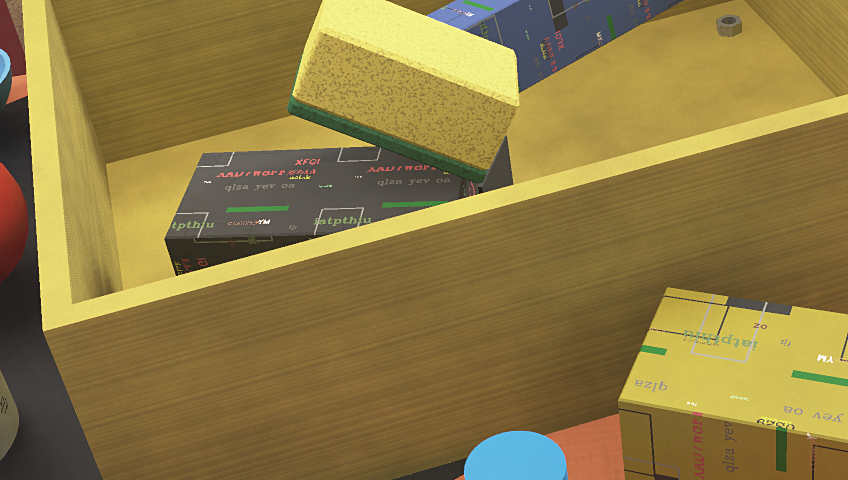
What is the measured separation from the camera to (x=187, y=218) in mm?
628

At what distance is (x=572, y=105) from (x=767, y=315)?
0.911ft

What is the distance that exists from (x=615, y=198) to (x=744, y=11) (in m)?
0.341

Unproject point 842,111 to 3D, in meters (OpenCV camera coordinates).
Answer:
(0.157, -0.048, 0.548)

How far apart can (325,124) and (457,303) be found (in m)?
0.100

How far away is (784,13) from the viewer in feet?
2.623

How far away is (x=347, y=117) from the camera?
0.597 meters

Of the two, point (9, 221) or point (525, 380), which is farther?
point (9, 221)

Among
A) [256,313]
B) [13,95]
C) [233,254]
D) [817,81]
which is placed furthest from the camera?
[13,95]

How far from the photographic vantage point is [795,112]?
1.810 feet

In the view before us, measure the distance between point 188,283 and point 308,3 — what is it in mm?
302

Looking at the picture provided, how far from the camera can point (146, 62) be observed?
2.574 feet

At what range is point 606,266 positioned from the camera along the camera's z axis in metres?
0.561

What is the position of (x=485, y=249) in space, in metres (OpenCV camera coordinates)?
(0.023, 0.004, 0.542)

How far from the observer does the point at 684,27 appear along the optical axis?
0.838 metres

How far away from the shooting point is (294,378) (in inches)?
21.83

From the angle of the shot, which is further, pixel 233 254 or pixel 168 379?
pixel 233 254
